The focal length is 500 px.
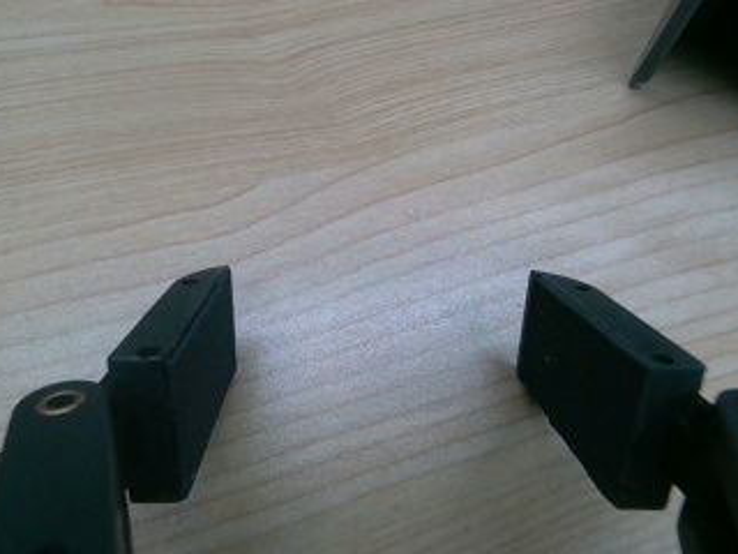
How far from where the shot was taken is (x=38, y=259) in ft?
0.376

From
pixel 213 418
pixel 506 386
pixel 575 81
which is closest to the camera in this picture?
pixel 213 418

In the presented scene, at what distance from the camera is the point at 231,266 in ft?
0.388

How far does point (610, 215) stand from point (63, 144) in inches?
5.86

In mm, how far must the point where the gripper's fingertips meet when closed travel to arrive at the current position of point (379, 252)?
17

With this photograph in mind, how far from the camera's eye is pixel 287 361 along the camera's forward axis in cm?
10.8

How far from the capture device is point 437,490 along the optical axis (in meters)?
0.098

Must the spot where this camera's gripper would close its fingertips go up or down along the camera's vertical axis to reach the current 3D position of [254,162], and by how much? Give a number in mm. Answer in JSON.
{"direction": "up", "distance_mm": 39}

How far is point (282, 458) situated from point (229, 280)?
0.122 ft

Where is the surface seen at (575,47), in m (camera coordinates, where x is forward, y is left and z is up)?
(0.169, -0.067, 0.075)

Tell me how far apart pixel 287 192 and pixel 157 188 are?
0.034 meters

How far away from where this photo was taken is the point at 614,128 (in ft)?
0.495

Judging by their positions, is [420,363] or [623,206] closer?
[420,363]

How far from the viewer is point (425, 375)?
0.109m

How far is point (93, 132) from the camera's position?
135 mm

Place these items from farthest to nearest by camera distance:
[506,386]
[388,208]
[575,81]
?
1. [575,81]
2. [388,208]
3. [506,386]

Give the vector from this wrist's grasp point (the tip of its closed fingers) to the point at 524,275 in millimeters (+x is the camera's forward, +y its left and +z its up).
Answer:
(10, -37, 8)

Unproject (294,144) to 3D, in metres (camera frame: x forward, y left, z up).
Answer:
(0.139, 0.021, 0.037)

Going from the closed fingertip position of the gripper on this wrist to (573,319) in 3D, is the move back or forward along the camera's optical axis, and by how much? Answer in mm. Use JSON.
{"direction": "back", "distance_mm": 34}

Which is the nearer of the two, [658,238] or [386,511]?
[386,511]

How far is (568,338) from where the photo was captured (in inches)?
3.20

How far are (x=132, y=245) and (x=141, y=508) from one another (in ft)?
0.199

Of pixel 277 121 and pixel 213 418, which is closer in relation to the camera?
pixel 213 418

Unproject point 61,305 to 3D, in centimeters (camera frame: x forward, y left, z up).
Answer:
(10.9, 7.1, -0.7)

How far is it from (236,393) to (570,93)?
13.1 cm

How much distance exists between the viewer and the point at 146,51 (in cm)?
15.4

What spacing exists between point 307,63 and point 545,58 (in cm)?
7.6
